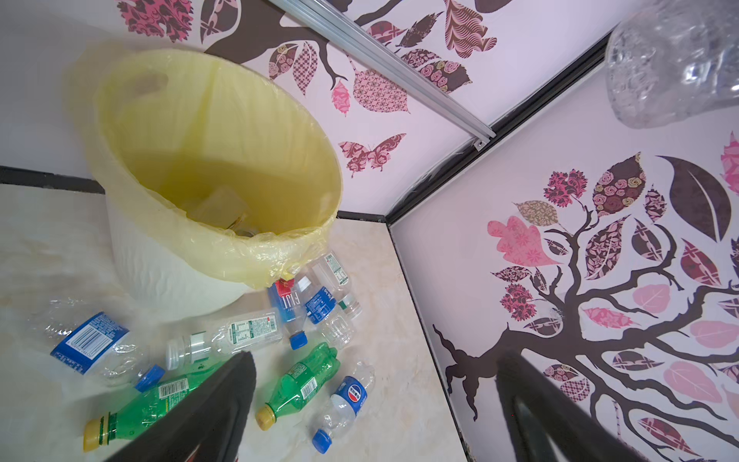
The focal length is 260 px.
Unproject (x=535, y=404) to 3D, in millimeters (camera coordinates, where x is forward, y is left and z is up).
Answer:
(75, -47, -50)

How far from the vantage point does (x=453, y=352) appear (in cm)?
77.9

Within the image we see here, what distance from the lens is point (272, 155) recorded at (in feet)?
1.523

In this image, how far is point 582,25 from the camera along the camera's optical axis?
0.518 metres

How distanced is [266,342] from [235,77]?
39.4cm

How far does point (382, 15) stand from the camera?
1.298 feet

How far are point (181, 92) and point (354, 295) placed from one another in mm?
524

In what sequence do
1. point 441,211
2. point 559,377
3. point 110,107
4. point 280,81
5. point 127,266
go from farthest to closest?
point 441,211, point 559,377, point 280,81, point 127,266, point 110,107

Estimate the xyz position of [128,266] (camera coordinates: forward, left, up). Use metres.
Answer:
(0.333, 0.317, -0.056)

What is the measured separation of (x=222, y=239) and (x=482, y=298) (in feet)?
2.284

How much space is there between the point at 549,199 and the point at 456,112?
308 mm

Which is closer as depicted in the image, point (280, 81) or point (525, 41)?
point (280, 81)

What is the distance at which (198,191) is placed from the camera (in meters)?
0.490

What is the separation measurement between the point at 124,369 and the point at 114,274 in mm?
135

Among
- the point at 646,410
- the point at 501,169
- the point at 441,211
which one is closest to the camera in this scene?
the point at 646,410

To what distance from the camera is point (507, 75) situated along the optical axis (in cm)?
57.5

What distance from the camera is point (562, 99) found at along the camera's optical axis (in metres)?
0.629

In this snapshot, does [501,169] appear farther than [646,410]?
Yes

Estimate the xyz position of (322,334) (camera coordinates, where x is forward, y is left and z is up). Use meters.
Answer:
(0.549, 0.110, -0.228)

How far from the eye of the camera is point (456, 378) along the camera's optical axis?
77.0cm

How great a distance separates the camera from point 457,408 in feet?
2.500

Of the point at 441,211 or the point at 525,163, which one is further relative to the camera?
the point at 441,211

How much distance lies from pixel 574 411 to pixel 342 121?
1.844 feet
